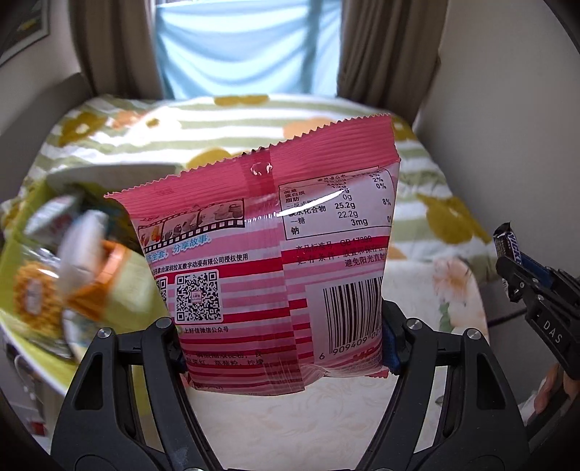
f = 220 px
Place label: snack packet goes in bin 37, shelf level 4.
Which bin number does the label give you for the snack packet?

The label says bin 37.

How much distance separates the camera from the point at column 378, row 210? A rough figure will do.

72 millimetres

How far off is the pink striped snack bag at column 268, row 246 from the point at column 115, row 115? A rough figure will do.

1346 millimetres

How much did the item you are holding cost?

I can't tell its price from the photo.

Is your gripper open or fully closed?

It is partly open, with its fingers held apart around the package.

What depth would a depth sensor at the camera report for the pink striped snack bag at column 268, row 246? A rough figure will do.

71 millimetres

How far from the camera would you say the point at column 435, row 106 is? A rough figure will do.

852 millimetres

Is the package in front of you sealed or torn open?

It looks sealed, with its crimped top edge intact.

